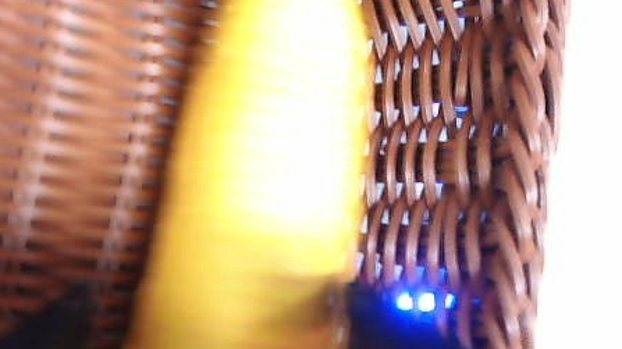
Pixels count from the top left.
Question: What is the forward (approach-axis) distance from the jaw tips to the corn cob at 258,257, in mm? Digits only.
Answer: 8

